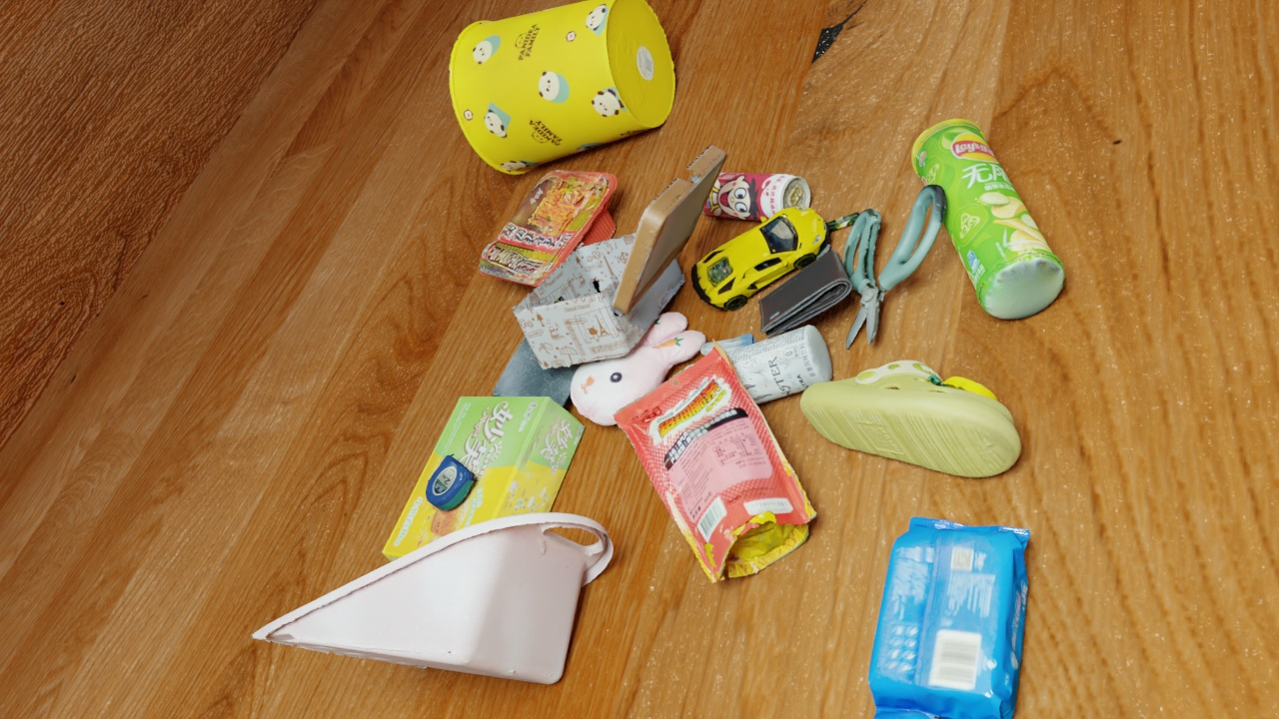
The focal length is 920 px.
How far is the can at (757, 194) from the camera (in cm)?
105.4
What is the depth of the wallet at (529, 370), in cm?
108.1
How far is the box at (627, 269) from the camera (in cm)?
99.3
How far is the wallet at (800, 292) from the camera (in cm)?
90.9
